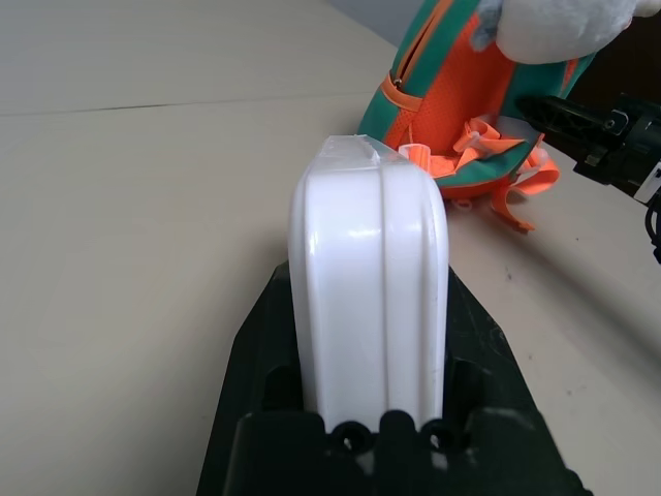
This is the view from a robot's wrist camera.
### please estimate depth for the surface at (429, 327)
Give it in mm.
78 millimeters

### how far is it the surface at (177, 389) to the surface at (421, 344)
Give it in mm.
177 millimeters

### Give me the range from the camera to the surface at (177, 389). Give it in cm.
21.4 centimeters

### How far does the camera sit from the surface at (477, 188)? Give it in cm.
39.7 centimeters

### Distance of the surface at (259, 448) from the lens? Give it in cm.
6.0 centimeters

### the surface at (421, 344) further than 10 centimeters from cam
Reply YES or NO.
NO

